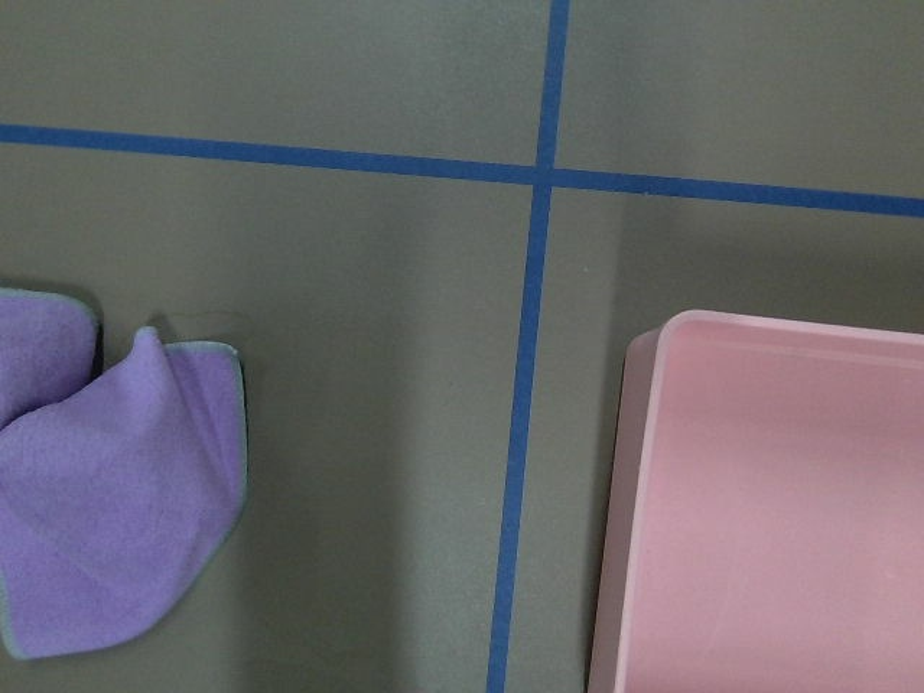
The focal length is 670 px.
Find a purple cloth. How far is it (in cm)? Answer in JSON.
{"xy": [123, 475], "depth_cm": 32.2}
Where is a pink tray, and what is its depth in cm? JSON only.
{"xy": [765, 549], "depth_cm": 36.0}
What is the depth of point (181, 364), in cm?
36.5
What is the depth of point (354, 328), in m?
0.369
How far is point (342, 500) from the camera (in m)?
0.371
